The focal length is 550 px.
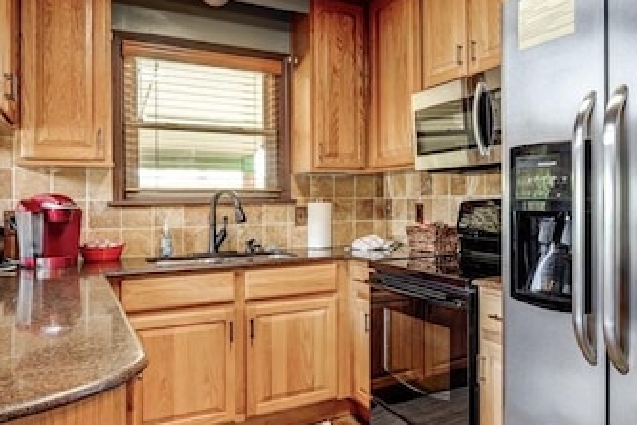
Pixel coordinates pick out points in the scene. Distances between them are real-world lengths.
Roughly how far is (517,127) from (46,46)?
2197mm

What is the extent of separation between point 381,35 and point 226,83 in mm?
965

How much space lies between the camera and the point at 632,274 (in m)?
1.15

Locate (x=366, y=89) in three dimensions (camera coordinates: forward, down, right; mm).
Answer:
(3310, -757, 304)

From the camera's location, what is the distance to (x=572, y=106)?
1305 mm

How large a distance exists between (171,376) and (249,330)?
1.30 ft

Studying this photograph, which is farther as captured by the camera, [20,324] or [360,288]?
[360,288]

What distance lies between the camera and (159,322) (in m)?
2.56

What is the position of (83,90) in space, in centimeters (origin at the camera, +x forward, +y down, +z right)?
(271, -58, -110)

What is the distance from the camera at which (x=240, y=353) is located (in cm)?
274

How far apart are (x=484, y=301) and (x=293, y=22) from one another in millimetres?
2209

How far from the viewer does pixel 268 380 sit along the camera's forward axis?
9.21ft

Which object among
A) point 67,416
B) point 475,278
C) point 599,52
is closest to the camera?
point 67,416

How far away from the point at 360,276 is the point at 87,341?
5.84ft

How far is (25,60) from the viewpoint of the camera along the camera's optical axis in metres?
2.60

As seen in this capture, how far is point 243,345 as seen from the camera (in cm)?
274

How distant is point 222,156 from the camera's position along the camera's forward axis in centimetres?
333

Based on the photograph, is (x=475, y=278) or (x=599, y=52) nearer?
(x=599, y=52)

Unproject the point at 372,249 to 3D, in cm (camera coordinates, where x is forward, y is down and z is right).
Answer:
(312, 21, 32)

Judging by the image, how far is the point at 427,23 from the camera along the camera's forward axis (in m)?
2.73

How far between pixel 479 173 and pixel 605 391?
1631 millimetres

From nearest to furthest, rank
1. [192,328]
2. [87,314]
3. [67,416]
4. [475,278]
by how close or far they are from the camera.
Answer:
1. [67,416]
2. [87,314]
3. [475,278]
4. [192,328]
